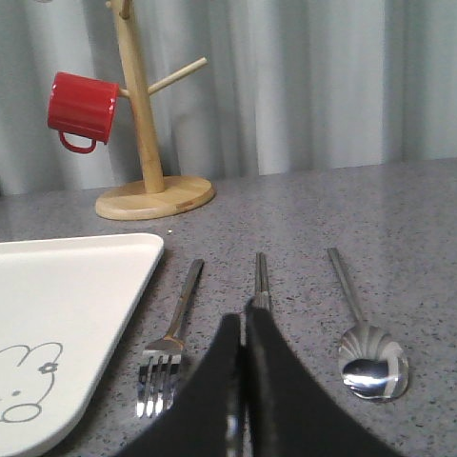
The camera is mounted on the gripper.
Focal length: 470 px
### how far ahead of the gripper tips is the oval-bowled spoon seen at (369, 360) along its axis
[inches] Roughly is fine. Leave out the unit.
5

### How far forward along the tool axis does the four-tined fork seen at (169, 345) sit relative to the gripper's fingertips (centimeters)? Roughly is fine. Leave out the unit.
13

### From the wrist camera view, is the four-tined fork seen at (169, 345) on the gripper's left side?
yes

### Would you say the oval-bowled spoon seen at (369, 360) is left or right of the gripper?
right

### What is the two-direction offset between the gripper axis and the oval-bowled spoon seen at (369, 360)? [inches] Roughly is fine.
right by 3 / down by 4

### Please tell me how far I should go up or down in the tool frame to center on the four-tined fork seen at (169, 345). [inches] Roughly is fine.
down by 4

